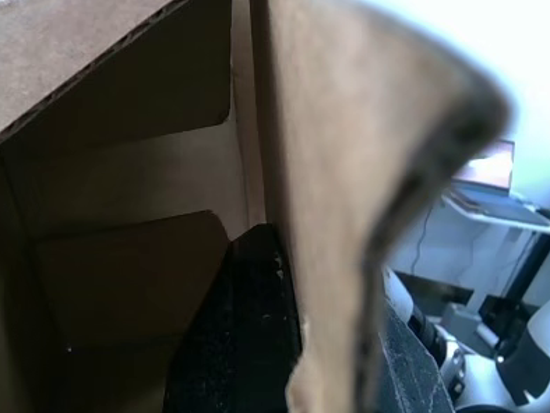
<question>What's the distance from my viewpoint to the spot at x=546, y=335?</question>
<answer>Roughly 35.9 centimeters.</answer>
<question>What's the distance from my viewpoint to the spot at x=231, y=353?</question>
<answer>Roughly 6.6 centimeters.</answer>
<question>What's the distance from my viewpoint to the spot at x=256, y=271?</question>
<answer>Roughly 7.7 centimeters.</answer>
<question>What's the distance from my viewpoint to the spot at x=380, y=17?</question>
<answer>Roughly 6.2 centimeters.</answer>
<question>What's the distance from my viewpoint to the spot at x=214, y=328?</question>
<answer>Roughly 6.9 centimeters.</answer>
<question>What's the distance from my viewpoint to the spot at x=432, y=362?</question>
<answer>Roughly 7.3 centimeters.</answer>
